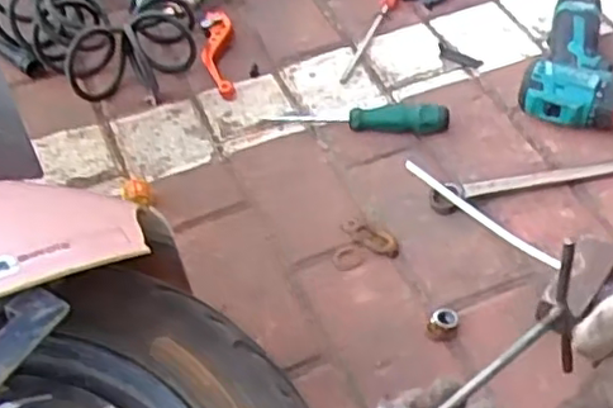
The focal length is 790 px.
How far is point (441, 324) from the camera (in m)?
0.661
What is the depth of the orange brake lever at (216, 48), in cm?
90.7
